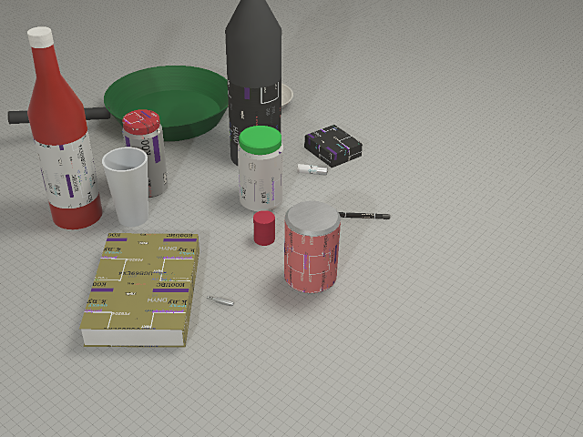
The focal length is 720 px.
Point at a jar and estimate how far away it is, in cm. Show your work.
Position in the image: (260, 168)
Opposite edges: (239, 168), (282, 168)
Size in the image = 282 − 239 = 43 px
Real size ≈ 6.6 cm
Depth = focal length × real size / size in the image = 720 × 6.6 / 43 = 110.5 cm
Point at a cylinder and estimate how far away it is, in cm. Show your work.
Position in the image: (264, 228)
Opposite edges: (264, 210), (264, 245)
Size in the image = 245 − 210 = 35 px
Real size ≈ 5.1 cm
Depth = focal length × real size / size in the image = 720 × 5.1 / 35 = 104.9 cm
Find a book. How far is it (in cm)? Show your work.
Position in the image: (142, 291)
Opposite edges: (91, 289), (193, 290)
Size in the image = √((193 − 91)² + (290 − 289)²) = 102 px
Real size ≈ 13.3 cm
Depth = focal length × real size / size in the image = 720 × 13.3 / 102 = 93.9 cm
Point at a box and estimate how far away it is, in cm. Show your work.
Position in the image: (332, 146)
Opposite edges: (312, 132), (351, 159)
Size in the image = √((351 − 312)² + (159 − 132)²) = 47 px
Real size ≈ 8.6 cm
Depth = focal length × real size / size in the image = 720 × 8.6 / 47 = 131.7 cm
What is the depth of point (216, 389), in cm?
86.2
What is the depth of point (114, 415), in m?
0.830
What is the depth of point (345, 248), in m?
1.072
